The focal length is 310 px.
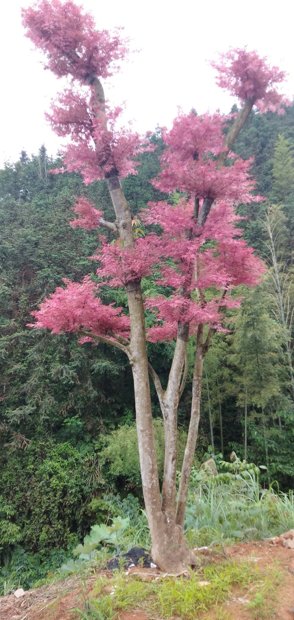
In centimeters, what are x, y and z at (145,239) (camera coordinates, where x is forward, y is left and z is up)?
(232, 1, 54)

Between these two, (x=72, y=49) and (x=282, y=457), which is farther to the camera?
(x=282, y=457)

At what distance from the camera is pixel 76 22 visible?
94.2 inches

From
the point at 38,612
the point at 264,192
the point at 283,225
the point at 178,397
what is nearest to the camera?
the point at 38,612

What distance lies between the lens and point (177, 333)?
8.33 feet

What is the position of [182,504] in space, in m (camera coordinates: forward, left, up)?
(2.23, -0.26, -1.42)

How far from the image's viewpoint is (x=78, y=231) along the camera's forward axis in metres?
9.47

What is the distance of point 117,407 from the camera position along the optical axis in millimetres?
7711

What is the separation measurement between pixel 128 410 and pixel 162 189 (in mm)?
6338

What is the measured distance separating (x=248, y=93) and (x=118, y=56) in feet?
3.68

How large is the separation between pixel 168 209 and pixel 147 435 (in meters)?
1.64

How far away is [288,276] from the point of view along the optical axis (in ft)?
30.1

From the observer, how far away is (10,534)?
5348 millimetres

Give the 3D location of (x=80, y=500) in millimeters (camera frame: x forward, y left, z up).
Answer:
(5859, 1272, -3649)

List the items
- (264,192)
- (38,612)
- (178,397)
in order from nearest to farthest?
(38,612) → (178,397) → (264,192)

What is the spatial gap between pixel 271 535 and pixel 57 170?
3.41 meters

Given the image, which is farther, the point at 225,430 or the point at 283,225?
the point at 283,225

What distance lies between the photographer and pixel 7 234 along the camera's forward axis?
341 inches

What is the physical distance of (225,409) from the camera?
8602mm

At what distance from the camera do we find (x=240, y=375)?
7512mm

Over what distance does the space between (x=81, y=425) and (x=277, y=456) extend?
4218 mm

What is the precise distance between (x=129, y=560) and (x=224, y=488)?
4.19ft

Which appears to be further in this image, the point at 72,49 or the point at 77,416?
the point at 77,416
